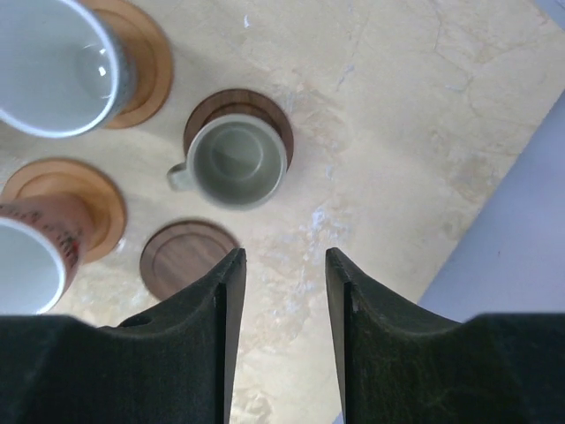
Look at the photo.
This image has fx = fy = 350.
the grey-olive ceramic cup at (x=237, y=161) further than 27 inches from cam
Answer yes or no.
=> No
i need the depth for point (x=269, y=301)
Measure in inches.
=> Its depth is about 14 inches.
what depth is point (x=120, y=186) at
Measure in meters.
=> 0.28 meters, roughly.
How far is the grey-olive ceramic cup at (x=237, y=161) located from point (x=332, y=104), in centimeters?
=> I get 9 centimeters.
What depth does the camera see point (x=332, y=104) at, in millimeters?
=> Roughly 293 millimeters.
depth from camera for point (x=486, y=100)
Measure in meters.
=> Somewhere near 0.32 meters.
